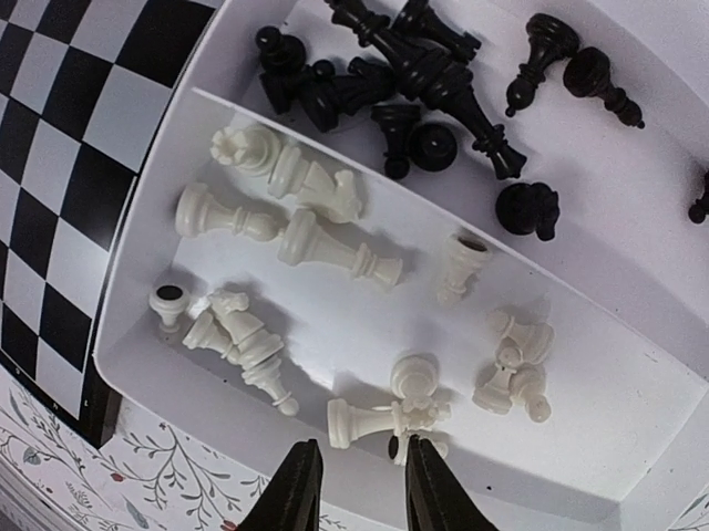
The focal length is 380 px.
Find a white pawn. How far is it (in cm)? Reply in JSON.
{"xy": [306, 242], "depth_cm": 11.3}
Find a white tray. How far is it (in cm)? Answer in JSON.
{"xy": [614, 464], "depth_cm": 14.1}
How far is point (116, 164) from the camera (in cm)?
11.5
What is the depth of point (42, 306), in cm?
13.0
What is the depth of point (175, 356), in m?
0.134
